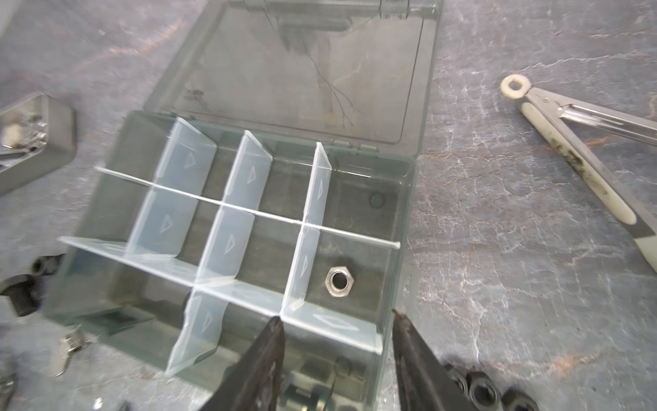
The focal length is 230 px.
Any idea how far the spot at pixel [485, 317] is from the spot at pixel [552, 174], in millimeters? Approx. 135 mm.
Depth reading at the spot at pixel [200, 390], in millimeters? Approx. 217 mm.
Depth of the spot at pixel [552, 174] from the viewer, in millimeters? Approx. 210 mm.
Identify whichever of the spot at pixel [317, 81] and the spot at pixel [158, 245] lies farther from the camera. The spot at pixel [317, 81].
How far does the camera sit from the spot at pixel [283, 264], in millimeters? Approx. 226 mm.
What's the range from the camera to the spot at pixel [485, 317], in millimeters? Approx. 193 mm.
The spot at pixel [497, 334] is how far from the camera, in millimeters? Approx. 189 mm.
